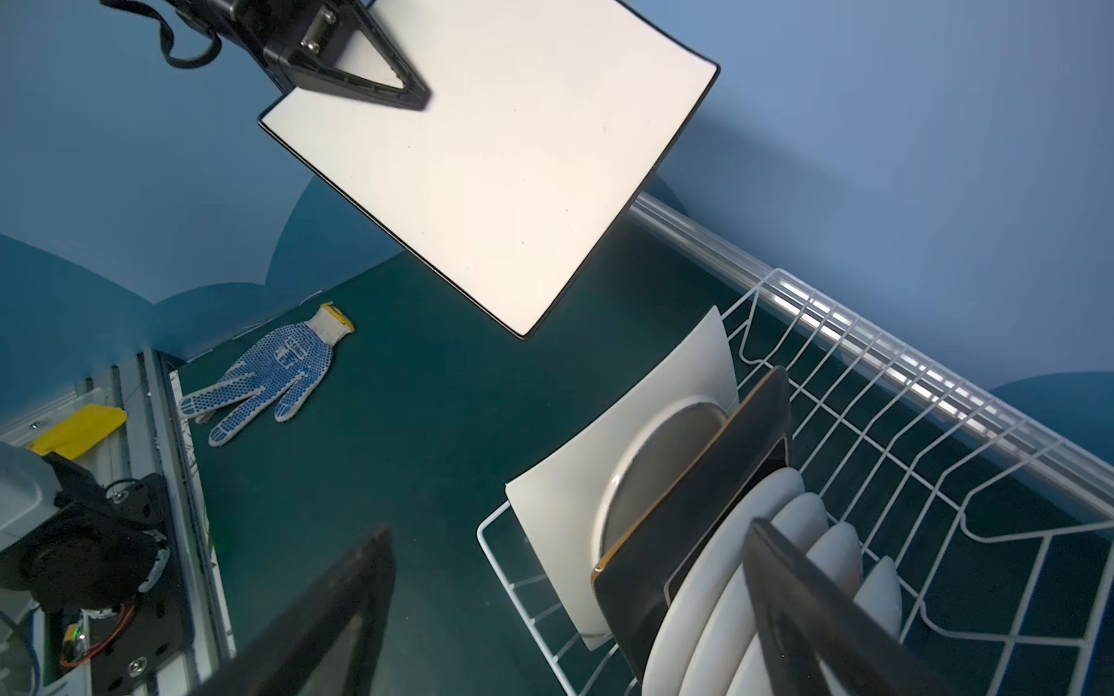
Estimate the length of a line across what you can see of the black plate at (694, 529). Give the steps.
Actual span ~ 19.9 cm
Edges: (612, 631), (787, 378)
Apparent span = sqrt((787 - 612)**2 + (631 - 378)**2) = 308 px
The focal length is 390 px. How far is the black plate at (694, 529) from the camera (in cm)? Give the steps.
Depth = focal length * actual span / apparent span = 390 * 19.9 / 308 = 25.2 cm
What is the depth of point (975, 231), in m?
0.38
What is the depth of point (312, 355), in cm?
56.0
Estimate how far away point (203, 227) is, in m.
0.55
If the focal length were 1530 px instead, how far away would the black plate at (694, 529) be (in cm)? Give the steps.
Depth = focal length * actual span / apparent span = 1530 * 19.9 / 308 = 98.9 cm
